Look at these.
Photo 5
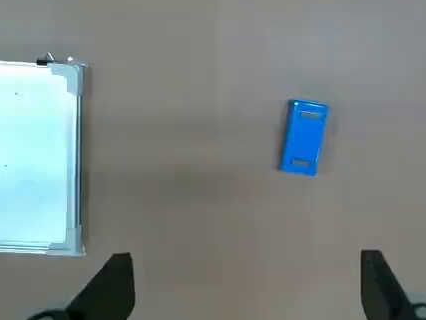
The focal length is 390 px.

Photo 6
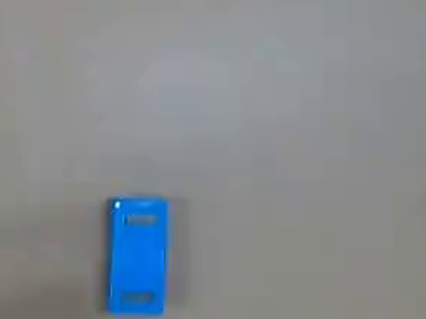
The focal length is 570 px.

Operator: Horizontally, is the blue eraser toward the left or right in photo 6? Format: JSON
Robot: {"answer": "left"}
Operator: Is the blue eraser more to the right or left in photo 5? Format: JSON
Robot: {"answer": "right"}
